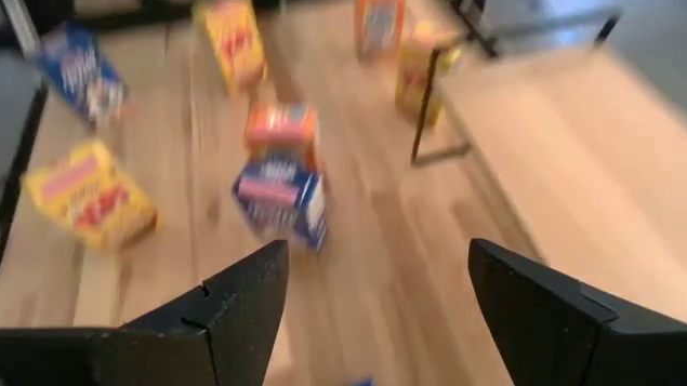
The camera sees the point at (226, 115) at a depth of 542 mm.
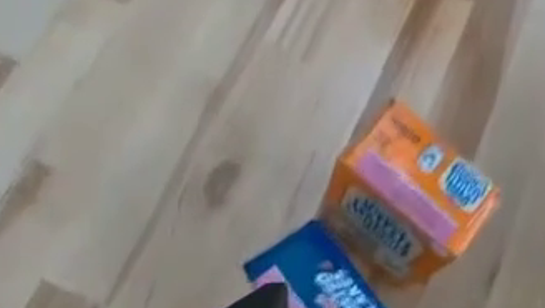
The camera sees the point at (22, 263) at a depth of 353 mm.
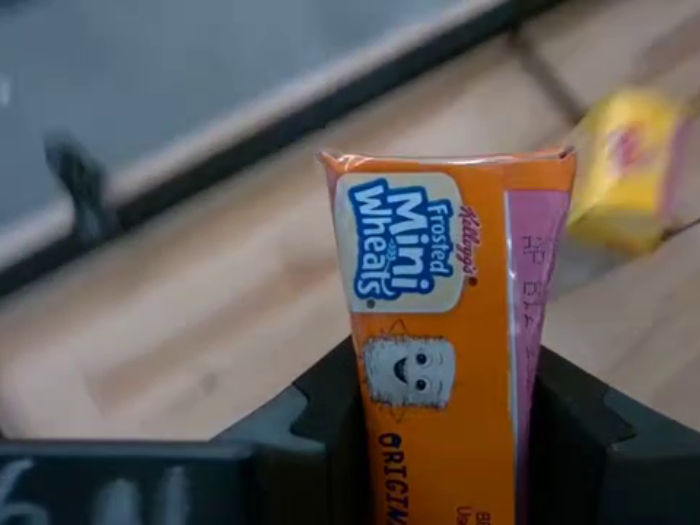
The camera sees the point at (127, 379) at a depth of 309 mm.
